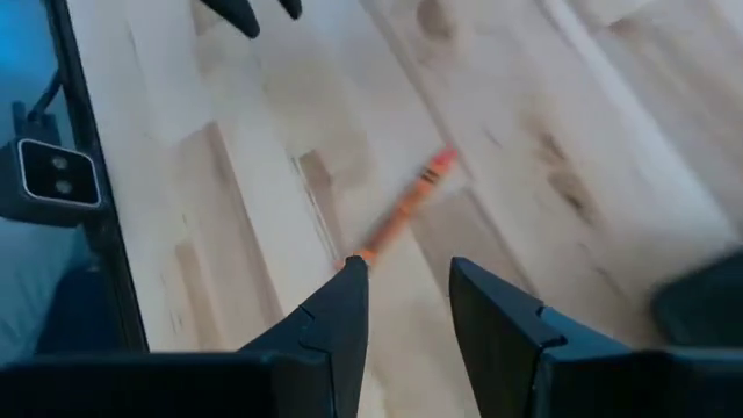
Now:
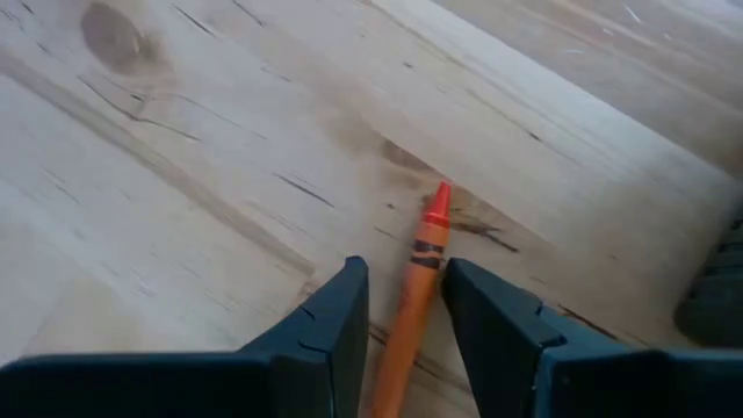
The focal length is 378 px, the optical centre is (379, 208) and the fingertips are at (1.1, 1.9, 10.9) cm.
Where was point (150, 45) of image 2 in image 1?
[449, 30]
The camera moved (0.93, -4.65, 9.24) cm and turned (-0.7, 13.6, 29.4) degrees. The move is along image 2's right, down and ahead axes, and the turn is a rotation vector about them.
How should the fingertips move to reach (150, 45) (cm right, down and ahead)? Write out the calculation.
Same point in image 1: (449, 30)
Lens distortion: small
With the camera's turn undone = (449, 30) rotated by (0.7, -13.6, -29.4) degrees = (263, 33)
Disparity in x = 263 - 150 = 113 px
Pixels from centre = 263 - 379 = -116 px
Depth = (focal length · move right - pixels from centre · move ahead) / disparity = (378 · 0.93 - (-116) · 9.24) / 113 = (351.54 - (-1071.84)) / 113 = 1423.38 / 113 = 12.6 cm
Right of the camera = (x - centre x) · depth / focal length = (150 - 379) · 12.6 / 378 = -7.6 cm
Down from the camera = (y - centre y) · depth / focal length = (45 - 208) · 12.6 / 378 = -5.4 cm
From the fingertips = (right, down, depth) - fingertips = (-7.6, -5.4, 12.6) - (1.1, 1.9, 10.9) = (-8.7, -7.3, 1.7) cm
If I closed now, would that point be between the fingertips? no
